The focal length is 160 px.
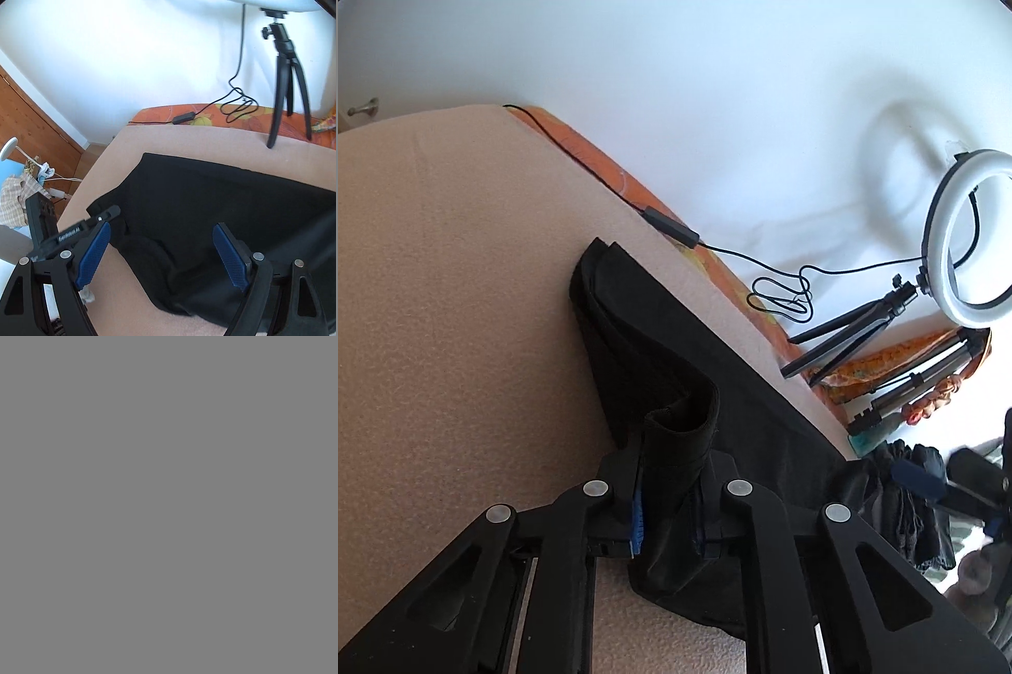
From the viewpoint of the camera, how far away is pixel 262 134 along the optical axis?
269mm

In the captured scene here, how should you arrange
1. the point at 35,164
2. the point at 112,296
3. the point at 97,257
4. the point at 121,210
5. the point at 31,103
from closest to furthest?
the point at 97,257 → the point at 112,296 → the point at 121,210 → the point at 35,164 → the point at 31,103

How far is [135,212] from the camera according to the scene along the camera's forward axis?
0.287 m

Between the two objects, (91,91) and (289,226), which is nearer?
(289,226)

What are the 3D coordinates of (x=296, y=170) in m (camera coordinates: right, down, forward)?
(0.206, -0.001, 0.196)

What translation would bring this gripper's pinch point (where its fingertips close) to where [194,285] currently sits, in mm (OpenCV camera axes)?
(41, 100, 34)

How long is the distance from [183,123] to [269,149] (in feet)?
0.736

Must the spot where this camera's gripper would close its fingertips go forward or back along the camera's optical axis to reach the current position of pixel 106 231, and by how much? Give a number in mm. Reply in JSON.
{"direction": "back", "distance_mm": 29}

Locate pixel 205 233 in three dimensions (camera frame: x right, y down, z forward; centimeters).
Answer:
(5.3, 9.0, 20.7)

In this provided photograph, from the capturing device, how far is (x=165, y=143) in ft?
1.250

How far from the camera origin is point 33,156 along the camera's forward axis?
116.4cm

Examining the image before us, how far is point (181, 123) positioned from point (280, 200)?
0.301 meters

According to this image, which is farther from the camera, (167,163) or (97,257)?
(167,163)

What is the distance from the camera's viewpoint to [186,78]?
37.4 cm

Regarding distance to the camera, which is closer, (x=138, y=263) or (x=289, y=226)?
(x=289, y=226)

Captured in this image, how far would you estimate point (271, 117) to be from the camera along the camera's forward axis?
286mm

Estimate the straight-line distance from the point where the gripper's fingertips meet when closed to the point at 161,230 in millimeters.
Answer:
126

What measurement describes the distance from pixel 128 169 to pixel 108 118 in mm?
580

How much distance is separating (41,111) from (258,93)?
1.874 metres

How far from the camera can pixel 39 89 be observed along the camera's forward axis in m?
1.040

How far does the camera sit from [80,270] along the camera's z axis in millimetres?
55

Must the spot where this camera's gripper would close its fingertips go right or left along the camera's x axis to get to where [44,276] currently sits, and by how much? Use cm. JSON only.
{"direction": "left", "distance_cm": 5.8}

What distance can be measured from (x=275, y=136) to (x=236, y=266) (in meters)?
0.241

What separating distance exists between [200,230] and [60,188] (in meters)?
1.685

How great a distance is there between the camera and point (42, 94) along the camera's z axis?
3.718 ft

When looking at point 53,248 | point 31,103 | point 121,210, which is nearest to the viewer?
point 53,248

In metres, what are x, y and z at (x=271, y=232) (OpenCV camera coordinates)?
(0.133, 0.078, 0.161)
